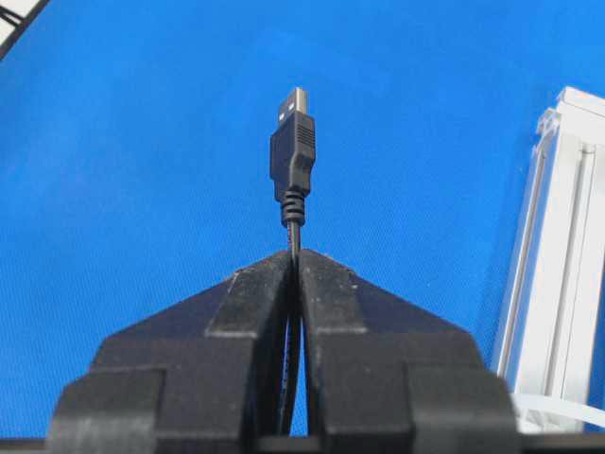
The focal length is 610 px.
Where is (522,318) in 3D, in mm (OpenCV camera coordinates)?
(93, 34, 255)

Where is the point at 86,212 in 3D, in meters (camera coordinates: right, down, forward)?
(-0.095, -0.011, 0.276)

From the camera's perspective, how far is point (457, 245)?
0.959ft

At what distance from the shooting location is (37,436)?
23.1 cm

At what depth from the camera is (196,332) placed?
9.5 cm

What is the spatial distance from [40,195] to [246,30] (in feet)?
0.468

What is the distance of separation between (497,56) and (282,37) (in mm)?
125

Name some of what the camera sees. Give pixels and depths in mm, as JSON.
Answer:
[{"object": "plug", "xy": [294, 151], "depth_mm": 151}]

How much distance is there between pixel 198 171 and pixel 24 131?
0.084 meters

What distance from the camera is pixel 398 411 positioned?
0.077 metres

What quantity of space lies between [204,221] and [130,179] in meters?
0.041

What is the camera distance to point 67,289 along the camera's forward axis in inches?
10.18

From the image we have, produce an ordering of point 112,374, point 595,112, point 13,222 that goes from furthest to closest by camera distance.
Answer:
point 595,112 > point 13,222 > point 112,374

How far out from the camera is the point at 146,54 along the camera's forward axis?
1.054 ft

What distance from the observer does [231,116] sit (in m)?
0.310

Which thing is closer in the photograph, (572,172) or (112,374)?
(112,374)

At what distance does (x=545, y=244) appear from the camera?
0.266m

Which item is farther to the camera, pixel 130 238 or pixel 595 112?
pixel 595 112
